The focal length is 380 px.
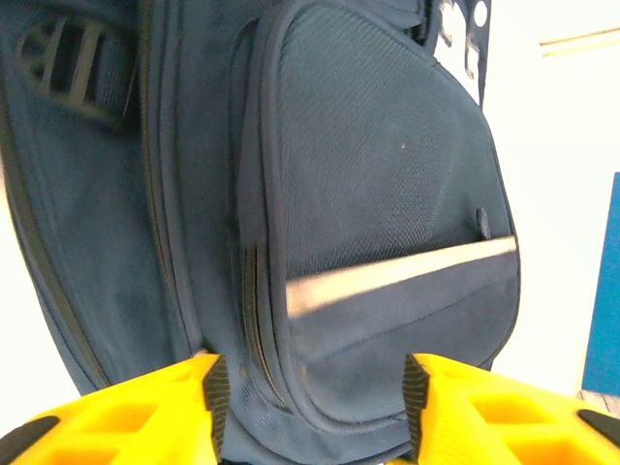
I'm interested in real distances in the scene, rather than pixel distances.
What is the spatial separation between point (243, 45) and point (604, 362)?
74.4 cm

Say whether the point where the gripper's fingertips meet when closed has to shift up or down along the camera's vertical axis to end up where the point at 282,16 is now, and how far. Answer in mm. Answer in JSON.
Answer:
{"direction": "up", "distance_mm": 108}

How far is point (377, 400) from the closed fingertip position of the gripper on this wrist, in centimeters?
8.1

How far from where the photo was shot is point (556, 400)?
2.63 inches

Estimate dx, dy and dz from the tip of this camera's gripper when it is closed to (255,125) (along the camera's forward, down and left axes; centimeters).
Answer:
(3.1, -6.9, 2.0)

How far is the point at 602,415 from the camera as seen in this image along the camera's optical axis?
6.2cm

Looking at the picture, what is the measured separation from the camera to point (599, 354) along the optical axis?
614mm

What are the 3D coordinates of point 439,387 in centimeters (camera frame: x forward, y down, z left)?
(7.2, 3.0, -2.4)

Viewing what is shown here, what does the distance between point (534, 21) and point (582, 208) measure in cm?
32.9

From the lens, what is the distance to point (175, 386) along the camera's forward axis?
0.243 ft

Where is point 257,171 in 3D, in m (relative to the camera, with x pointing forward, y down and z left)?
(0.125, -0.019, 0.018)

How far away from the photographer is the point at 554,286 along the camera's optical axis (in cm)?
66.4

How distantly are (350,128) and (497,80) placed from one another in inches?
19.31

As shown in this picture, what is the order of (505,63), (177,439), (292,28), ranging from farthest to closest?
(505,63) > (292,28) > (177,439)

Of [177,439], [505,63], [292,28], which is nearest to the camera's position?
[177,439]

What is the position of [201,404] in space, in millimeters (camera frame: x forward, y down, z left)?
(74, 34, 21)

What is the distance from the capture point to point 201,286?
130 mm

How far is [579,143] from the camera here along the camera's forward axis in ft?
2.18

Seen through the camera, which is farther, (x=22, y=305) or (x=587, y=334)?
(x=587, y=334)

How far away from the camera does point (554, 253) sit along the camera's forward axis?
0.67 meters

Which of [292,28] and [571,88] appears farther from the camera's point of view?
[571,88]

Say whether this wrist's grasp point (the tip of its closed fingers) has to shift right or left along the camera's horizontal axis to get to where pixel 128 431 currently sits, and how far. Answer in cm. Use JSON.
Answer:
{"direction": "left", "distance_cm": 3.4}

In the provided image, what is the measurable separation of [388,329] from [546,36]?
0.77 meters

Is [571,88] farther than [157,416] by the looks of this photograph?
Yes

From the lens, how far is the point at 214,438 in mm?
83

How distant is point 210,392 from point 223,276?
5.4 cm

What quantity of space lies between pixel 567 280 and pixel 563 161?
0.698 feet
